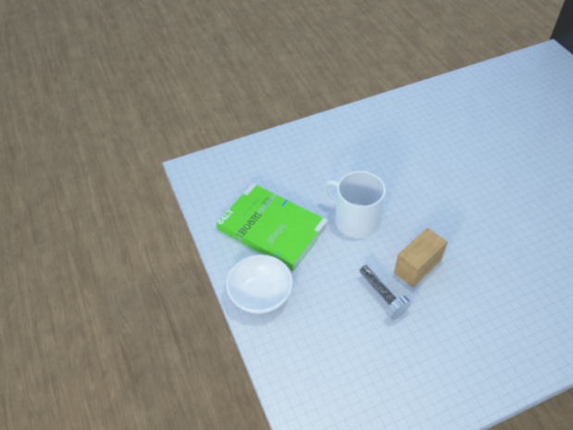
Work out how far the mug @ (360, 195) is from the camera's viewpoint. I'd say 1.191 m.
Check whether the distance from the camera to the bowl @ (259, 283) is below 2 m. yes
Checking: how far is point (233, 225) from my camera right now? That's 1.158 m.
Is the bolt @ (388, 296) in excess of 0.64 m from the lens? yes
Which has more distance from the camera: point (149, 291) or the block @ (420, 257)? Probably point (149, 291).
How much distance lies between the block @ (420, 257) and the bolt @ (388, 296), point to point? The distance is about 0.092 m.
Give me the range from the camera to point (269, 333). Approximately 1.034 m.
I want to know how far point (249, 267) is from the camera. Somewhere near 1.101 m.
